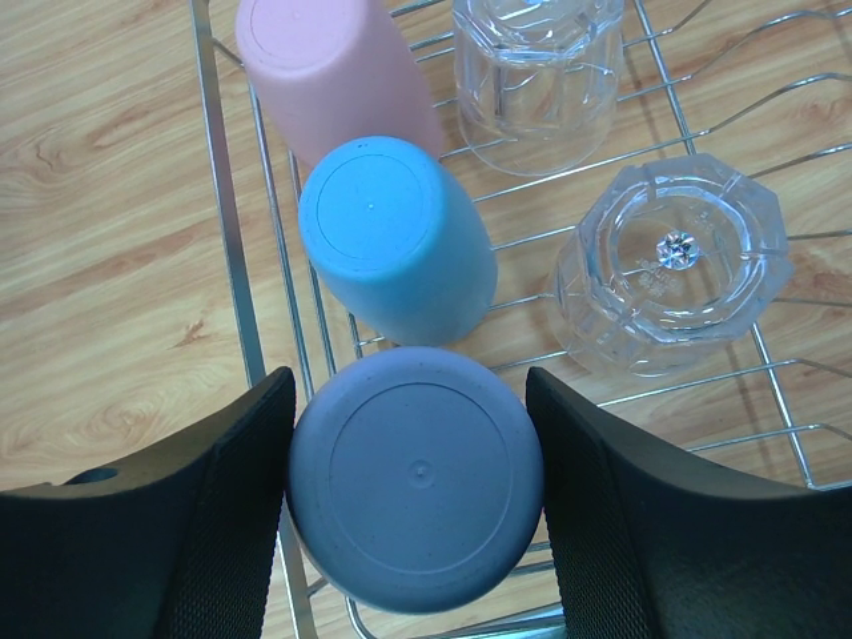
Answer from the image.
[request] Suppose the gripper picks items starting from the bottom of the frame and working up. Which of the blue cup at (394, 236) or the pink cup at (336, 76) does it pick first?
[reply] the blue cup
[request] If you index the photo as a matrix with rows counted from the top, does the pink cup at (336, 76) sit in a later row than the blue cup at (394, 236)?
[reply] no
